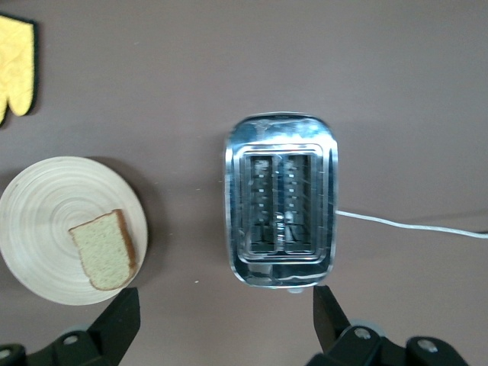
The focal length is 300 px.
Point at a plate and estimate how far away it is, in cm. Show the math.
Location: (62, 192)
Opposite edges: (73, 157), (73, 304)
Apparent size = 304 - 157 = 147 px
Physical size ≈ 30.2 cm
Depth = focal length · physical size / apparent size = 300 · 30.2 / 147 = 61.6 cm
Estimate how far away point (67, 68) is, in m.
0.585
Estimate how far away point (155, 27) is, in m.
0.568
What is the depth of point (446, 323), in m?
0.607
